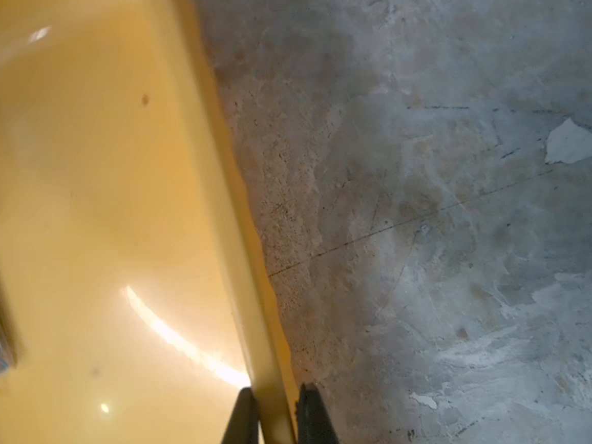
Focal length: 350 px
- need to line the fingers up with the yellow storage box @ <91, 182>, which way, left or right?
- left
- Along the approach direction, how far must the gripper still advance to reach the yellow storage box @ <91, 182>? Measure in inches.
- roughly 3.5 inches
